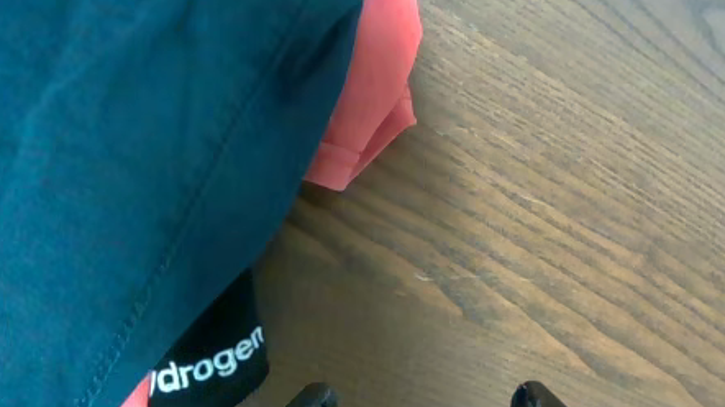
Between the surface at <501, 288> and the surface at <5, 281>, the one more in the foreground is the surface at <5, 281>.
The camera is separated from the surface at <125, 310> by 16.9 centimeters.
The segment joining the surface at <0, 191> and the surface at <5, 281> has a length of 2.6 centimeters.
Measured from the camera, the surface at <0, 191> is 16.5 centimeters away.
